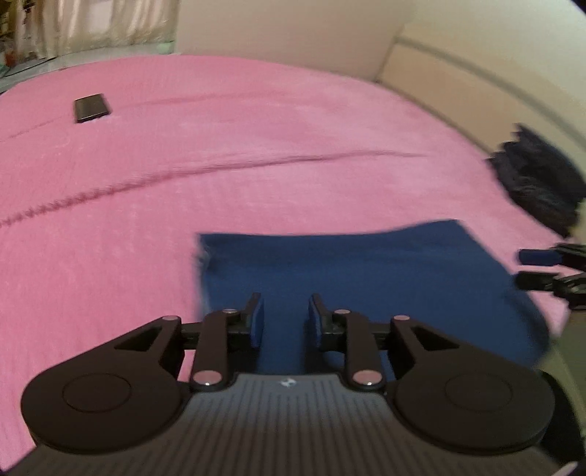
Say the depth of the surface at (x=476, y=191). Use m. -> 0.511 m
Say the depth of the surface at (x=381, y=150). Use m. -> 0.503 m
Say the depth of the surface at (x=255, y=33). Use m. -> 1.099 m
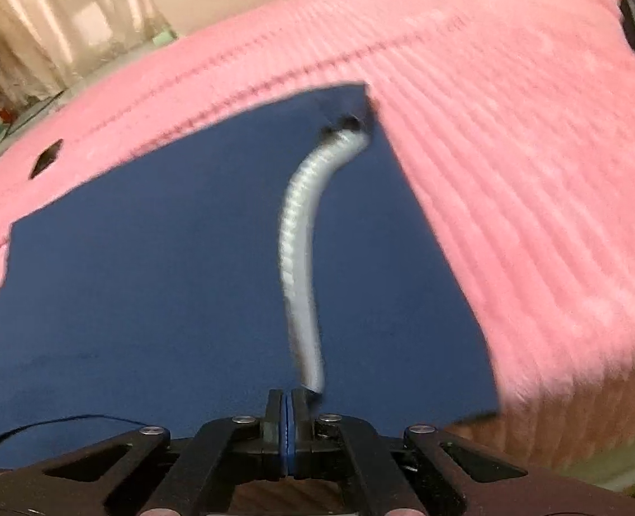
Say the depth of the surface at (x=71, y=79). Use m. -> 1.942 m
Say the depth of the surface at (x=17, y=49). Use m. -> 1.676 m
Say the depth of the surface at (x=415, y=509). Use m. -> 0.057 m
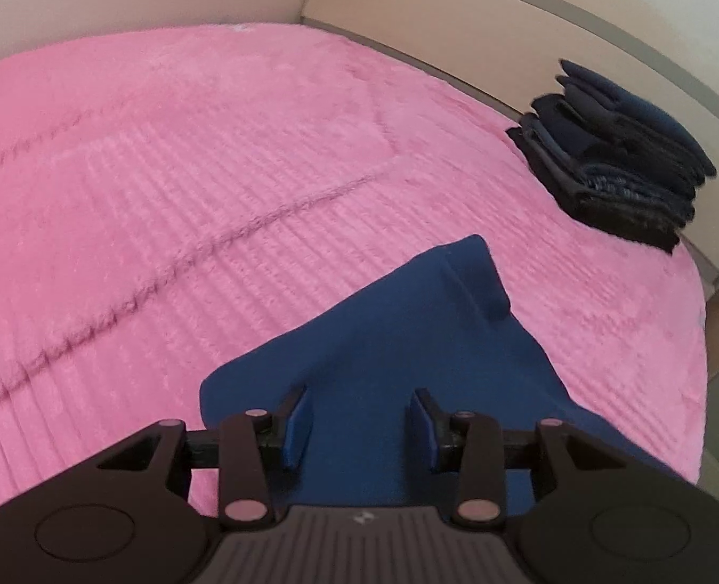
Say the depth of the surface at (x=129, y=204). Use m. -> 0.306 m
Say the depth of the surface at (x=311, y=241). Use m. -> 0.330 m
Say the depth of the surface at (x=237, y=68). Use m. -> 0.635 m
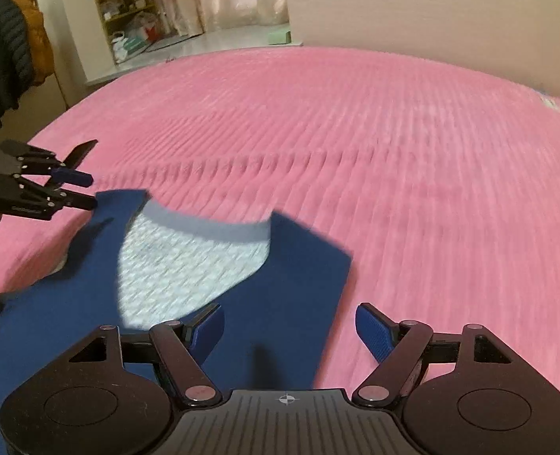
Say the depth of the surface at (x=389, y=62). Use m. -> 0.667 m
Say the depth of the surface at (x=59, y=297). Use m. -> 0.251 m
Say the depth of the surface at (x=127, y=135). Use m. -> 0.538 m
